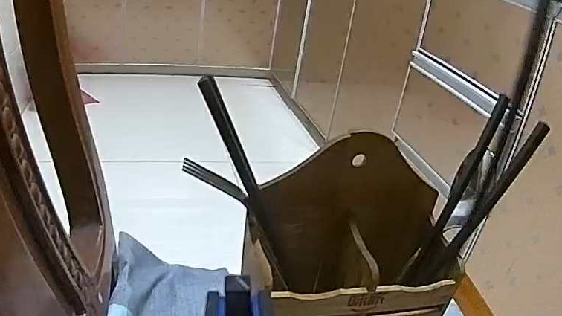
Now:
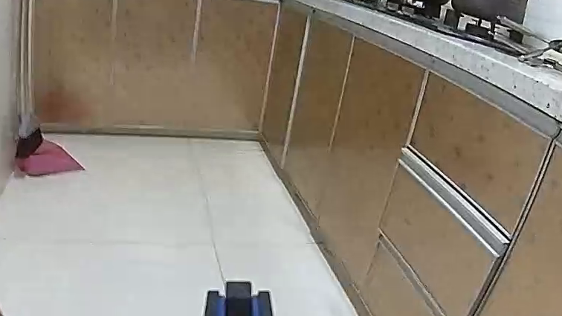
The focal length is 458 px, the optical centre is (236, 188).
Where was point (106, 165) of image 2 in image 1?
[122, 99]
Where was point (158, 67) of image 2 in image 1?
[170, 5]
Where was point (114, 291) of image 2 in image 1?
[134, 202]
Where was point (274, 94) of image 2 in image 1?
[284, 29]
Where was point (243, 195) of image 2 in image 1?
[256, 123]
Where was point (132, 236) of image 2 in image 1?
[150, 156]
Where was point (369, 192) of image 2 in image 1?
[382, 100]
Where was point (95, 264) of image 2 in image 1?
[114, 180]
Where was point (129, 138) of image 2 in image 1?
[142, 76]
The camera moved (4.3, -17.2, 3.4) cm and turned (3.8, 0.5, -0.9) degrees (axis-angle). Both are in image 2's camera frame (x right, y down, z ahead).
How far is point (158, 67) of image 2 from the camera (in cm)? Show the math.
Same point in image 1: (170, 5)
Lens distortion: too large to triangulate
Depth ≈ 205.0 cm
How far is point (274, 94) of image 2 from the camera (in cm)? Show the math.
Same point in image 1: (284, 29)
Lens distortion: too large to triangulate
Depth ≈ 206.7 cm
